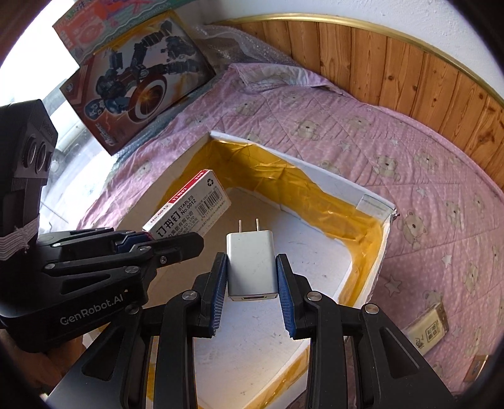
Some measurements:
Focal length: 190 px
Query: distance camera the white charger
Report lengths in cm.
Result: 10.6 cm
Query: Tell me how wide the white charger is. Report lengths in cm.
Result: 2.8 cm
